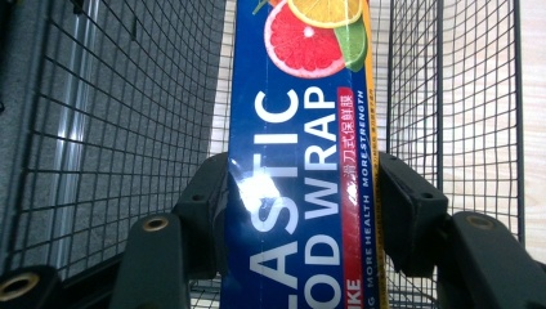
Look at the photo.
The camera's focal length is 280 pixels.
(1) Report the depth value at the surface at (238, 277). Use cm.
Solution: 8.1
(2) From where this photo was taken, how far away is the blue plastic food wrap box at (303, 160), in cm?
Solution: 8.5
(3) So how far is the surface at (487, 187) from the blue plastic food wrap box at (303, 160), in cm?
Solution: 32.2
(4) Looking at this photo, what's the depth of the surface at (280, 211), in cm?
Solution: 8.3
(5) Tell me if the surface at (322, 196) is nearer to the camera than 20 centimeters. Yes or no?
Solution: Yes
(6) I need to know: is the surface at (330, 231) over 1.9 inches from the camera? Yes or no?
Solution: Yes
